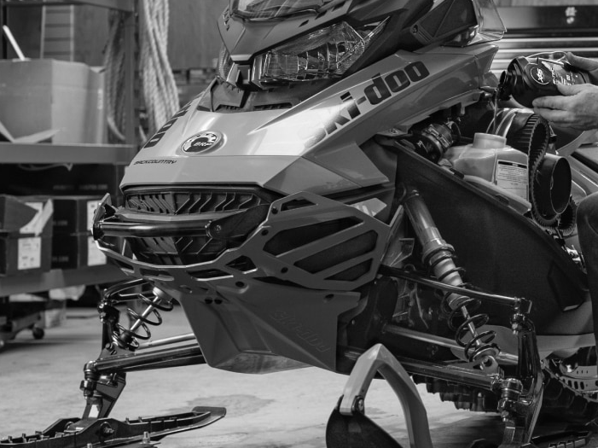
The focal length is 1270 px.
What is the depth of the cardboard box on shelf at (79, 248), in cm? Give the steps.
Edges: (51, 260), (106, 257)
Physical size ~ 24.0 cm
Apparent size = sqrt((106 - 51)**2 + (260 - 257)**2) = 55 px
Depth = focal length * physical size / apparent size = 1270 * 24.0 / 55 = 554.2 cm
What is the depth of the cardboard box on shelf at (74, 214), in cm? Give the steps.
Edges: (51, 199), (102, 199)
Physical size ~ 21.9 cm
Apparent size = 102 - 51 = 51 px
Depth = focal length * physical size / apparent size = 1270 * 21.9 / 51 = 545.4 cm
